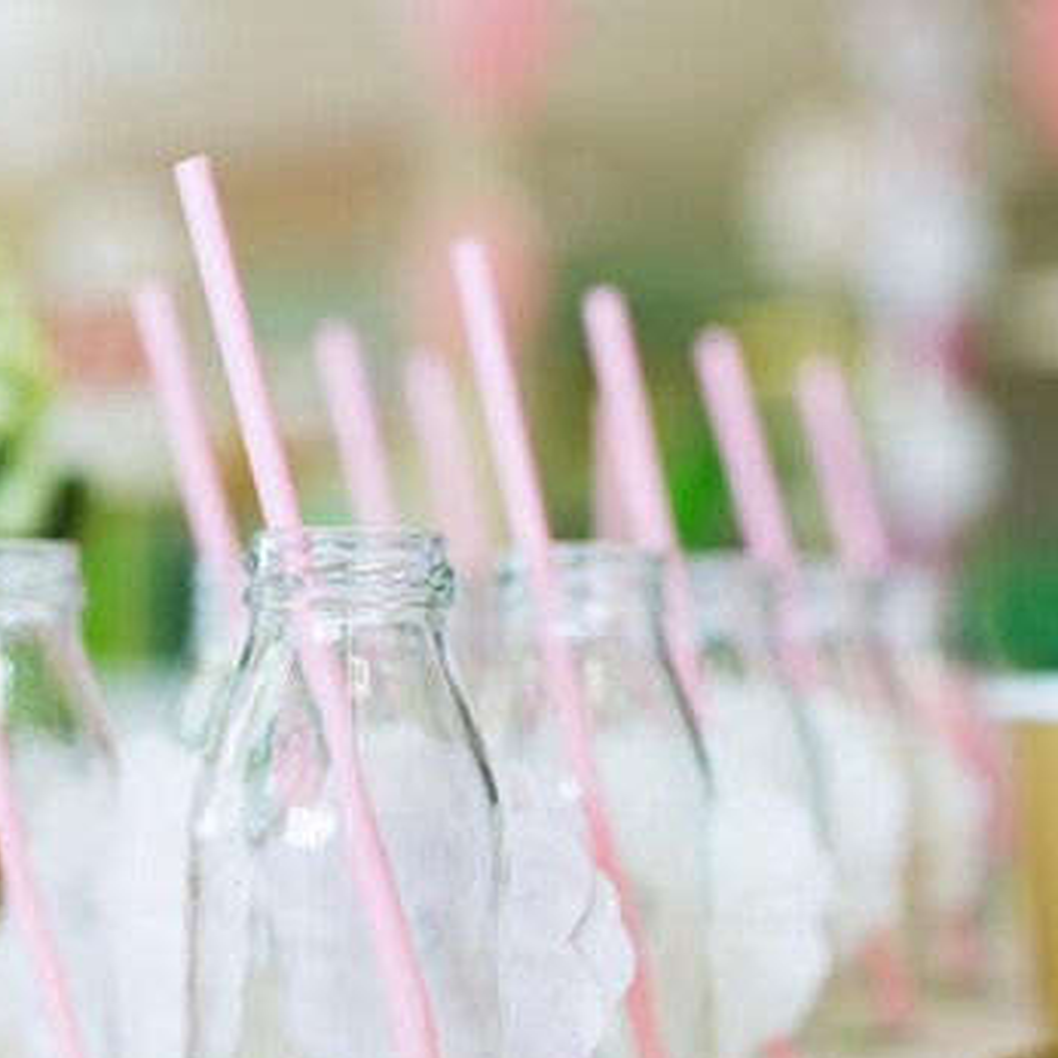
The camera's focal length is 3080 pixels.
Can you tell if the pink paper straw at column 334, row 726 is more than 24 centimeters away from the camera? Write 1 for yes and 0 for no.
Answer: 1
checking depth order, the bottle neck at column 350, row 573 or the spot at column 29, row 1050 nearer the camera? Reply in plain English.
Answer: The closer one is the bottle neck at column 350, row 573.
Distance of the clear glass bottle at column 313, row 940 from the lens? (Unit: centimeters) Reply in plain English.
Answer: About 56.2 centimeters from the camera.
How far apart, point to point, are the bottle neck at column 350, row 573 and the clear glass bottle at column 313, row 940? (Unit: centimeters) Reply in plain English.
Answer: Approximately 6.7 centimeters.
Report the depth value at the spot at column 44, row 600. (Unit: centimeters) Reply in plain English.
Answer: Roughly 63.8 centimeters from the viewpoint.
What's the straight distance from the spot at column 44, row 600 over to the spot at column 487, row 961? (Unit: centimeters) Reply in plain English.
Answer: That's roughly 13.4 centimeters.
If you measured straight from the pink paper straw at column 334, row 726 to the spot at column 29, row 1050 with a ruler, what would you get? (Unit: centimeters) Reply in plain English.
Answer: I get 14.6 centimeters.
